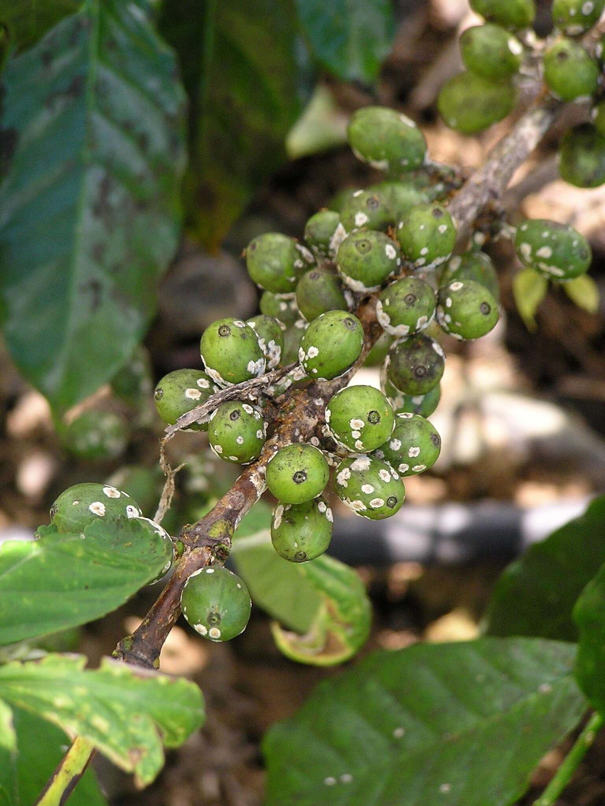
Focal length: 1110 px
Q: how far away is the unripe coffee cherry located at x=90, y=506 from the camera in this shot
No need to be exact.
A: Around 17 cm
